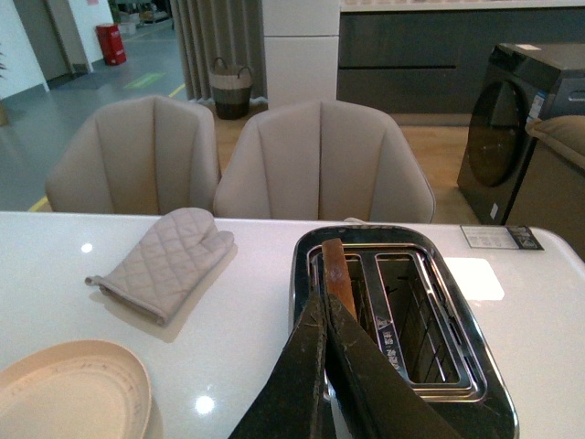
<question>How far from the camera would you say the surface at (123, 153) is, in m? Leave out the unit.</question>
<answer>0.959</answer>
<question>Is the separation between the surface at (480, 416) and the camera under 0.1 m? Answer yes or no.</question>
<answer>no</answer>
